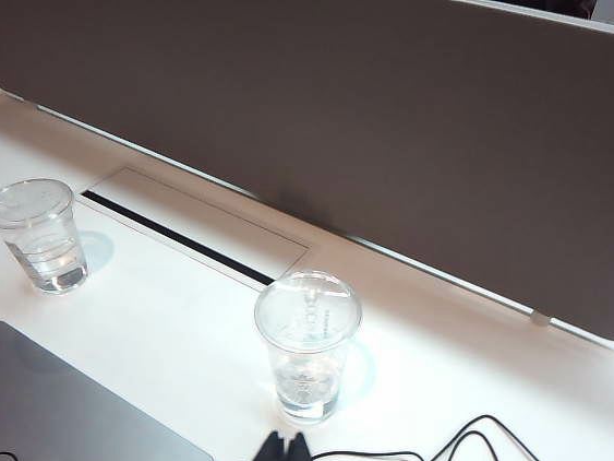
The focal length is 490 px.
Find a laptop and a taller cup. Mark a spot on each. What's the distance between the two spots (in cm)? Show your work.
Laptop: at (63, 437), depth ≈ 48.0 cm
Taller cup: at (309, 311), depth ≈ 44.0 cm
Offset in the image plane ≈ 26.9 cm
Depth offset = 48.0 - 44.0 = 4.0 cm
Distance = √(offset in the image plane² + depth offset²) = √(26.9² + 4.0²) = 27.2 cm
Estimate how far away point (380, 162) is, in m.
0.605
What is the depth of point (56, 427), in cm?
48.8
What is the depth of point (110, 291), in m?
0.650
